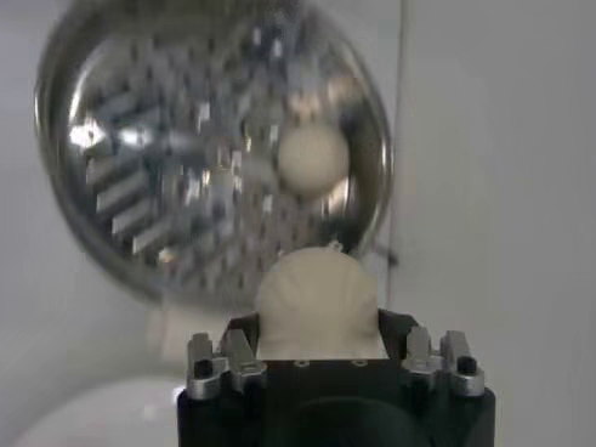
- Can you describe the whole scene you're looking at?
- My black gripper, with silvery metal fittings, is at the bottom of the view, with a rounded cream-colored object at its jaws. Beyond it is a shiny round metal pan or basket with slots or holes, holding another round, pale object. They're over a pale grey surface, with part of a whitish rounded item at the lower left, and the picture is rather blurry.
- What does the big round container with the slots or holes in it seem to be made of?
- It seems to be made of shiny metal, perhaps stainless steel.
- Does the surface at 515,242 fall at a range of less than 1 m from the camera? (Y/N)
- Y.
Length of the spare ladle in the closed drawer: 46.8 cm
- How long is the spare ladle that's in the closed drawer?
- 46.8 cm
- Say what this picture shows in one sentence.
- It's a blurry view past my gripper, with a pale rounded object at its jaws, toward a shiny round metal container with a similar pale object inside.
